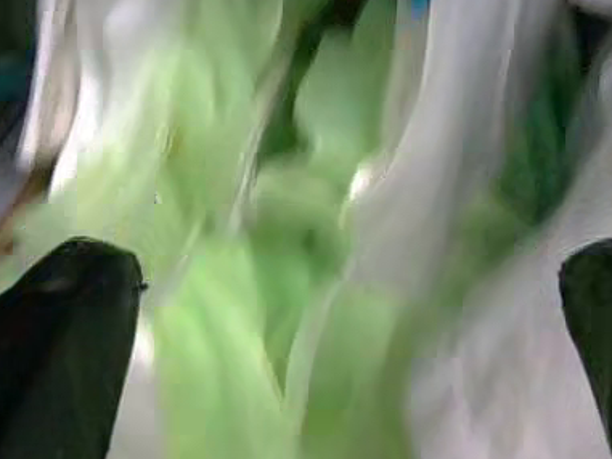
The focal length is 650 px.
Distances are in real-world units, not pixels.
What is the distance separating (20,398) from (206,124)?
20.7cm

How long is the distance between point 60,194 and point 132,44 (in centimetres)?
6.4

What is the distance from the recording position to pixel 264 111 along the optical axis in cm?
29.0

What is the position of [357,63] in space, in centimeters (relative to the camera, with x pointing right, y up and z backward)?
(2.4, 7.9, -31.5)

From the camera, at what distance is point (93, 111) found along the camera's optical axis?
9.71 inches

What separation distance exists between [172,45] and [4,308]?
194mm

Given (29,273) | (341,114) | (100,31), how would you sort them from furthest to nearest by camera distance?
(341,114) → (100,31) → (29,273)

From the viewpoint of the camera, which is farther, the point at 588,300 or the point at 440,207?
the point at 440,207

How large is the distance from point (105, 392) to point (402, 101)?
20.9 cm

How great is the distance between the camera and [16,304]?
76 mm

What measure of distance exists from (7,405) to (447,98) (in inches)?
9.63

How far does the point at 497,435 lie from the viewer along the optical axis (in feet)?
0.654

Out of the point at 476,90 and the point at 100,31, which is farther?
the point at 476,90

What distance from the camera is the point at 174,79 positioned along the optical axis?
251 mm

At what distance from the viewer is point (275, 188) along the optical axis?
0.307m

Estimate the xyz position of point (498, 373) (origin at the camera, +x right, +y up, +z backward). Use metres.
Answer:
(0.057, -0.042, -0.198)

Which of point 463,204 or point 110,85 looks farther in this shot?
point 463,204

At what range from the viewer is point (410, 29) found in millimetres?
244

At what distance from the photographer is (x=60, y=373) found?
0.233 ft

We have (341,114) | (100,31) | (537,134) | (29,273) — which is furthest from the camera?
(537,134)

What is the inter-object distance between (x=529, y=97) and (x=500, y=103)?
59mm

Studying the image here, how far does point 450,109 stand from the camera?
0.938ft

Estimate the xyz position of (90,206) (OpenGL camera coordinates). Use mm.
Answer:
(-82, 9, -254)
